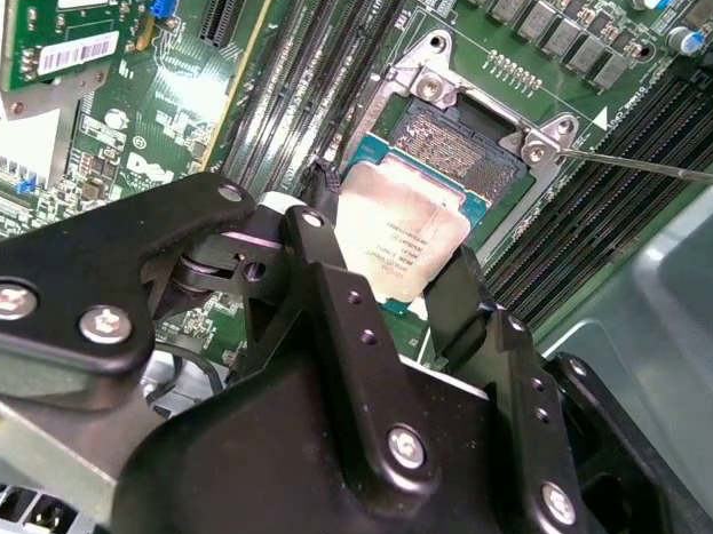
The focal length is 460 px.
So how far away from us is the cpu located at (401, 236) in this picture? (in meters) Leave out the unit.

0.149

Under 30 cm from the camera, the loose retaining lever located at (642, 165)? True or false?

true

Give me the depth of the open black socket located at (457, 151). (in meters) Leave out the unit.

0.171

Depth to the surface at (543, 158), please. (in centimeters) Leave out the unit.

16.7

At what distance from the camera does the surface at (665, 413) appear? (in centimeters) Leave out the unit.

15.3

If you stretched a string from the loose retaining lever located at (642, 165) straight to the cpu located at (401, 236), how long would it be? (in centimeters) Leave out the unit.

7.4

